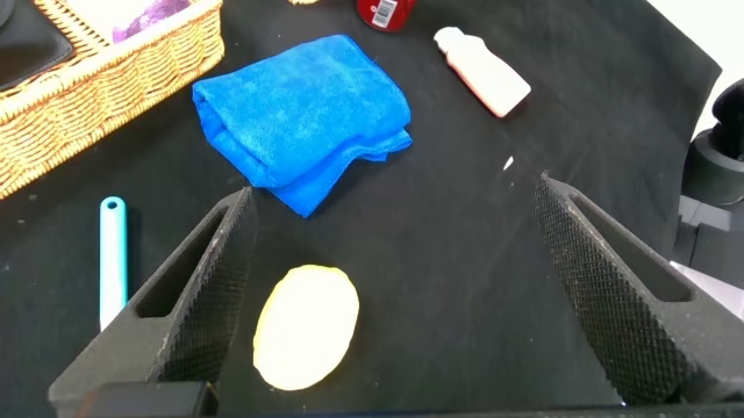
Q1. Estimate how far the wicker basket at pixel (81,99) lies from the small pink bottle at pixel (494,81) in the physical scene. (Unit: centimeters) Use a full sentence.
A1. The direct distance between the small pink bottle at pixel (494,81) and the wicker basket at pixel (81,99) works out to 35.9 centimeters.

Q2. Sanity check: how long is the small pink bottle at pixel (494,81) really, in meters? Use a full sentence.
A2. The estimated length of the small pink bottle at pixel (494,81) is 0.114 meters.

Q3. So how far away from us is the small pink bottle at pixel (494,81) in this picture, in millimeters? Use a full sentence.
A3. Looking through the camera, the small pink bottle at pixel (494,81) is about 392 millimeters away.

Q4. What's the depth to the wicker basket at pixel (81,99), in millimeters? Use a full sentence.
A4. The distance from the camera to the wicker basket at pixel (81,99) is 243 millimeters.

